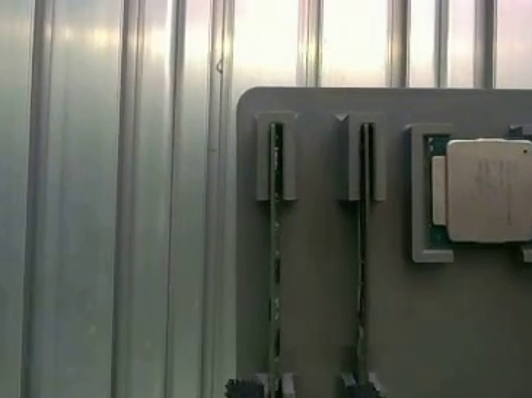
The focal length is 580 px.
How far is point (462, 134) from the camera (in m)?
0.252
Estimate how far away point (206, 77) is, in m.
0.257
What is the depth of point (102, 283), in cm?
25.3
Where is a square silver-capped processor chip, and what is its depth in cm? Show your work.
Position in the image: (489, 172)
Edges: (491, 139), (491, 242)
Apparent span = 242 - 139 = 103 px
Real span ≈ 4.3 cm
Distance from the camera = focal length · real span / apparent span = 580 · 4.3 / 103 = 24.2 cm
